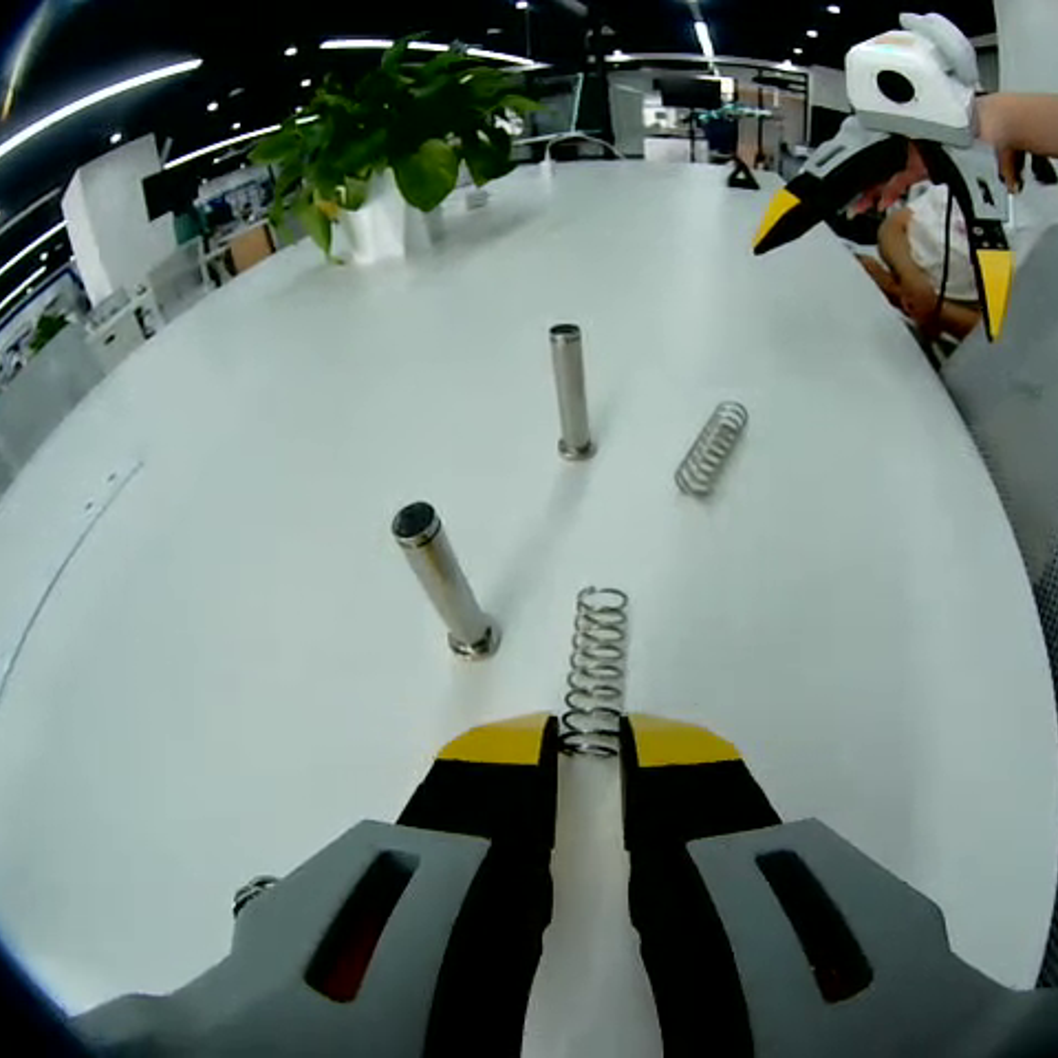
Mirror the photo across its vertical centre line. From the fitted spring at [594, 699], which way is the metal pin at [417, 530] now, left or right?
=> Right
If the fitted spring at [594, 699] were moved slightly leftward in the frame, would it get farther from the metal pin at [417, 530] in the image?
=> No
